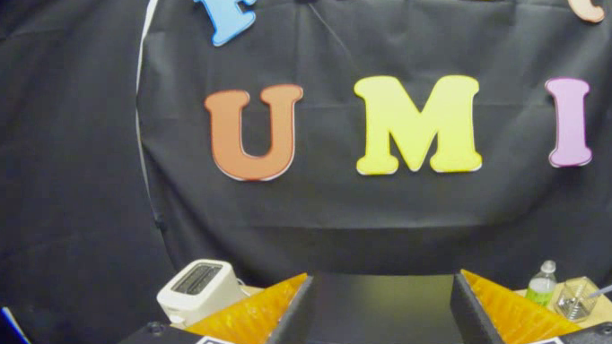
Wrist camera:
(1) Of the dark toaster oven @ x=380, y=328 and the surface at x=571, y=77, is the latter farther from the camera?
[A] Yes
[B] No
Solution: A
(2) Please report the distance between the lens and the white pop-up toaster @ x=197, y=287.
[A] 58.5 centimeters
[B] 123.0 centimeters
[C] 258.9 centimeters
Solution: A
(3) Quick one: the surface at x=341, y=293 nearer the lens than the surface at x=481, y=202?
[A] No
[B] Yes
Solution: B
(4) Tell me: the surface at x=334, y=321 or the surface at x=565, y=342, which is nearer the camera?
[A] the surface at x=334, y=321
[B] the surface at x=565, y=342
Solution: B
(5) Compare the depth of the surface at x=168, y=184 and the surface at x=366, y=339; which is closer to the camera?
[A] the surface at x=168, y=184
[B] the surface at x=366, y=339
Solution: B
